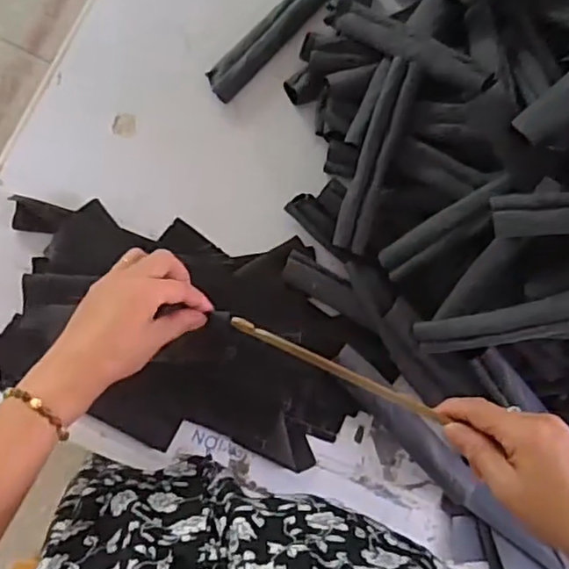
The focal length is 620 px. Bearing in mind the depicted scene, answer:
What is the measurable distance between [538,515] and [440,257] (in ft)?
0.844

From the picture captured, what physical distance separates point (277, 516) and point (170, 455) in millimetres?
212

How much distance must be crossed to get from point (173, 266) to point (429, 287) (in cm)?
24.9

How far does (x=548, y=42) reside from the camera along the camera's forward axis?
0.634 m

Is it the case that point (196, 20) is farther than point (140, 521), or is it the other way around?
point (196, 20)

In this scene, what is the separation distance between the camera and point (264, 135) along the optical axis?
2.150 ft

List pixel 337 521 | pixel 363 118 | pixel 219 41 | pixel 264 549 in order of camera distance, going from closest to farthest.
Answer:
pixel 264 549, pixel 337 521, pixel 363 118, pixel 219 41

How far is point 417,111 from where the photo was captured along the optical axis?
1.921 ft

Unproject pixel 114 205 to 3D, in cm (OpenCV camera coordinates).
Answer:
(-17.1, -8.0, 62.7)

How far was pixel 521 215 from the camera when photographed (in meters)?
0.510

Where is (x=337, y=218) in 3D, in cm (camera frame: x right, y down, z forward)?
(5.3, -6.6, 61.3)

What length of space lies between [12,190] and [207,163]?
0.628ft

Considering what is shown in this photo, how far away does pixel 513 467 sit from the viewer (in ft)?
1.370

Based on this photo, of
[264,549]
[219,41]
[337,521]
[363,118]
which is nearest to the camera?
[264,549]

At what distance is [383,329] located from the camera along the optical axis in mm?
622

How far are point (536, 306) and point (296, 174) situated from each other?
276 millimetres

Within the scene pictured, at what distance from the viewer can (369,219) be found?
0.608 metres

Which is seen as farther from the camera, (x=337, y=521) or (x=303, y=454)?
(x=303, y=454)

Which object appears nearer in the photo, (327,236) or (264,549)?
(264,549)

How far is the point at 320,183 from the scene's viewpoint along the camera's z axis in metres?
0.649

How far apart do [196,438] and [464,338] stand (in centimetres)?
27.8

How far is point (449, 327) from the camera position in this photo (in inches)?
22.99

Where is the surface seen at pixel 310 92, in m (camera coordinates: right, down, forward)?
(0.027, -0.202, 0.641)
